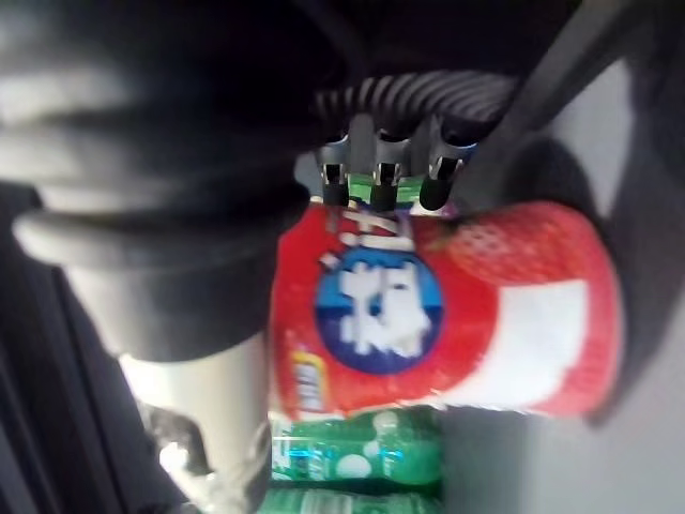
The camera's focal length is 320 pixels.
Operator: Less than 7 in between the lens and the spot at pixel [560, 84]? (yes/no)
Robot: Yes
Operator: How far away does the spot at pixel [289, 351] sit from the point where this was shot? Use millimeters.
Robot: Approx. 95 mm
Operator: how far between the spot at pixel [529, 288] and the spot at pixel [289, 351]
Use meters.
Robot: Approx. 0.074 m
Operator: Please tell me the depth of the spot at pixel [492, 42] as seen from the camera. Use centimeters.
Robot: Approx. 6.1 cm
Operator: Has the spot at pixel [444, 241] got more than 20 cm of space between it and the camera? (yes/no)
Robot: No
